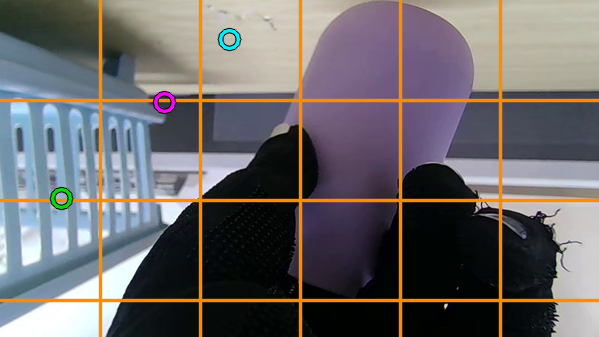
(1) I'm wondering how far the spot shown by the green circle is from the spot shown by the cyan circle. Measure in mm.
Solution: 177
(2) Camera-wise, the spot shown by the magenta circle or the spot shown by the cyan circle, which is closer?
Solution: spot shown by the cyan circle
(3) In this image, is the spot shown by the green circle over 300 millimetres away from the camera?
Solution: no
